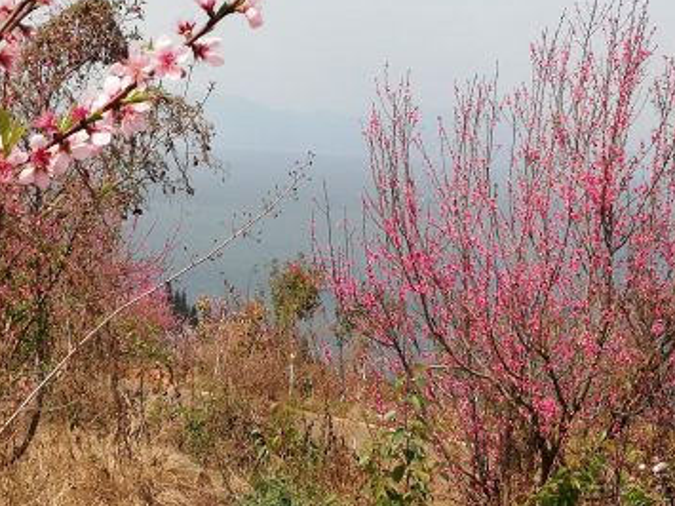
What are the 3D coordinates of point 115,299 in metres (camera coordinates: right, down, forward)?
(-1.36, 0.29, 5.54)

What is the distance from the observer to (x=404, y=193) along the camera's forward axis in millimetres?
6343

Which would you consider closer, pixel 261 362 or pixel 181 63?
pixel 181 63

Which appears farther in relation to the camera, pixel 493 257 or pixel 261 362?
pixel 261 362

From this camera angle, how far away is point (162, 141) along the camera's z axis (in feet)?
22.3

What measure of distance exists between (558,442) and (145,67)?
192 inches

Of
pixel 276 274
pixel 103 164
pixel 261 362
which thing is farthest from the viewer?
pixel 276 274

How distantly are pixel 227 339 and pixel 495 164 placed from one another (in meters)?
4.02

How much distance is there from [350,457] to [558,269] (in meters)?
1.83

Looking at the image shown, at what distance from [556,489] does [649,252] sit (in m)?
2.38

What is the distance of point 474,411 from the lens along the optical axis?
6.33m

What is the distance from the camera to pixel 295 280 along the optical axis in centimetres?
1216

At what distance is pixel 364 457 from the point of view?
4.71 meters

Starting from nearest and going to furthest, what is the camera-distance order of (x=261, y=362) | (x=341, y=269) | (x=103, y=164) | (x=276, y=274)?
(x=103, y=164), (x=341, y=269), (x=261, y=362), (x=276, y=274)

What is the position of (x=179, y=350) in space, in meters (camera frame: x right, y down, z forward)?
(-1.62, 1.00, 9.34)

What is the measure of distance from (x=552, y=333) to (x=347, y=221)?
1.76m

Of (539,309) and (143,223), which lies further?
(143,223)

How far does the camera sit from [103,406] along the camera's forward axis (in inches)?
224

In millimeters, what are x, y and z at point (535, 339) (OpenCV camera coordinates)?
(1175, 510, 5981)

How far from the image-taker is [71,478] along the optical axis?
4698 millimetres

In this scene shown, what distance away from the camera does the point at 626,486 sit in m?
4.28

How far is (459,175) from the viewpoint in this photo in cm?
640

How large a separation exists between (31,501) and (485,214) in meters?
3.30
